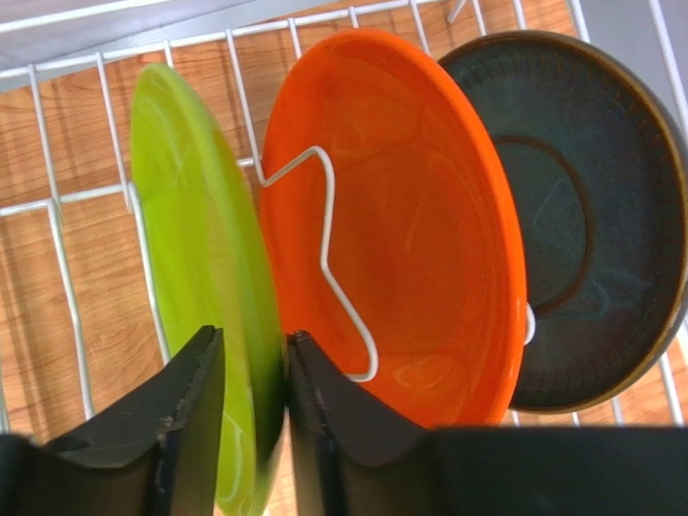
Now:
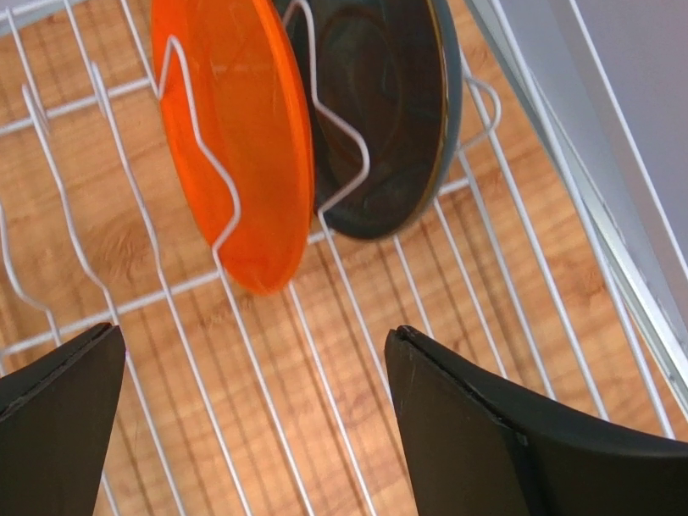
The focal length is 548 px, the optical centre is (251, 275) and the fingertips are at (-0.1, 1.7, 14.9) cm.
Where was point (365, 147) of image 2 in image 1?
[531, 315]
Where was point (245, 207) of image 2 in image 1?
[383, 360]
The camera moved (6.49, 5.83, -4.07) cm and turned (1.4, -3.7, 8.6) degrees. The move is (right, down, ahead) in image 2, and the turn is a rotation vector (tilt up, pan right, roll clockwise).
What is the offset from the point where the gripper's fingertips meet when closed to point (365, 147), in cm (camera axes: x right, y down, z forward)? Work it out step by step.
Match in image 1: (531, 315)
Lens distortion: small
Without the rotation = (531, 315) rotated by (-1.4, 3.7, -8.6) degrees = (581, 283)
Shift in x = 581 − 365 = 216 px
Pixels from centre = 581 − 251 = 330 px
Depth = (focal length × move right − pixels from centre × move ahead) / shift = (548 × 6.49 − 330 × (-4.07)) / 216 = (3556.52 − (-1343.1)) / 216 = 4899.62 / 216 = 22.7 cm
Right of the camera = (x − centre x) × depth / focal length = (365 − 251) × 22.7 / 548 = 4.7 cm
Down from the camera = (y − centre y) × depth / focal length = (147 − 275) × 22.7 / 548 = -5.3 cm
Offset = (right, down, depth) − fingertips = (4.7, -5.3, 22.7) − (-0.1, 1.7, 14.9) = (4.8, -7.0, 7.8) cm
If I closed now, would that point be between the fingertips? no
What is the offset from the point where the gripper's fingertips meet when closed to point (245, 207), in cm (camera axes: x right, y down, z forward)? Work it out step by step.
Match in image 1: (383, 360)
Lens distortion: small
Without the rotation = (383, 360) rotated by (-1.4, 3.7, -8.6) degrees = (434, 352)
Shift in x = 434 − 245 = 189 px
Pixels from centre = 434 − 251 = 183 px
Depth = (focal length × move right − pixels from centre × move ahead) / shift = (548 × 6.49 − 183 × (-4.07)) / 189 = (3556.52 − (-744.81)) / 189 = 4301.33 / 189 = 22.8 cm
Right of the camera = (x − centre x) × depth / focal length = (245 − 251) × 22.8 / 548 = -0.2 cm
Down from the camera = (y − centre y) × depth / focal length = (207 − 275) × 22.8 / 548 = -2.8 cm
Offset = (right, down, depth) − fingertips = (-0.2, -2.8, 22.8) − (-0.1, 1.7, 14.9) = (-0.1, -4.5, 7.9) cm
If I closed now, would that point be between the fingertips? no
